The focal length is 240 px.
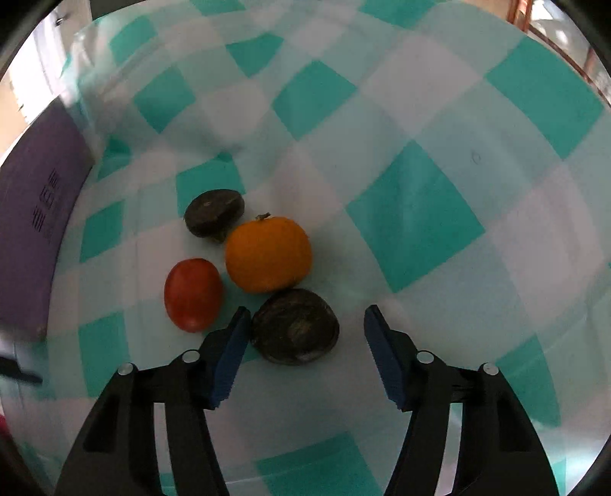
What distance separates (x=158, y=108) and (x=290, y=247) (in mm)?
196

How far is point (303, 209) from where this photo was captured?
143 millimetres

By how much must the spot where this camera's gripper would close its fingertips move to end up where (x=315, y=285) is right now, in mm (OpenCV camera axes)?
(4, -19, 1)

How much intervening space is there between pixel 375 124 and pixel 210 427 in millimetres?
193

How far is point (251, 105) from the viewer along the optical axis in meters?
0.173

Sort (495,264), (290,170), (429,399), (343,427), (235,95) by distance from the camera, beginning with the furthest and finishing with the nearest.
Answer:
(235,95) → (290,170) → (343,427) → (495,264) → (429,399)

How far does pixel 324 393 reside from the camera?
0.361 feet

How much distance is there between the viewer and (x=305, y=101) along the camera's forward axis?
0.142 meters

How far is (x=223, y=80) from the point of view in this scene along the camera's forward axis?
6.47 inches

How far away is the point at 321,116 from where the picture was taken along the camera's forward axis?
0.441ft

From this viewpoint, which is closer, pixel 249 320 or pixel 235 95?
pixel 249 320

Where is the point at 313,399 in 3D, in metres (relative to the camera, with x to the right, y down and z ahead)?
(0.004, 0.078, 0.109)

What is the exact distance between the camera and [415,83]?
0.092 m

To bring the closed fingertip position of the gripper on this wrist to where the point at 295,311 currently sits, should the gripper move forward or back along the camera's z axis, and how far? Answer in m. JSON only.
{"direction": "back", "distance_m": 0.023}

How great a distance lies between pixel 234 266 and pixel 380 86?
12.8 centimetres

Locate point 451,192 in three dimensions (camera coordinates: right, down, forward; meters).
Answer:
(0.067, -0.028, 0.091)

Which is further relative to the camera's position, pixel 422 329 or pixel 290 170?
pixel 290 170

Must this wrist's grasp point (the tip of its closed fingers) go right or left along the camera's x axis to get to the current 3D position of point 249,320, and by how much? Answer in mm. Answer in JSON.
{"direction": "left", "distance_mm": 30}

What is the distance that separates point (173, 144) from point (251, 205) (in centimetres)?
11.4

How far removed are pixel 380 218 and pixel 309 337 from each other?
0.068 m

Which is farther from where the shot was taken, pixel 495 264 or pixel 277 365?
pixel 277 365

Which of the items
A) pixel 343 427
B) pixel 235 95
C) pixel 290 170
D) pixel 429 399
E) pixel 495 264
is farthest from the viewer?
pixel 235 95

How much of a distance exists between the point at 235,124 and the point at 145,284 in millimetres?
150

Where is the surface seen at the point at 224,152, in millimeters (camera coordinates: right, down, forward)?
(-73, -90, 186)

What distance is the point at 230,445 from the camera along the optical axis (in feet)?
0.305

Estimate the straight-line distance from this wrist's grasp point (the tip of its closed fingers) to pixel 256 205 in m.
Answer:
0.087

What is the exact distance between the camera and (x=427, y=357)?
0.072 metres
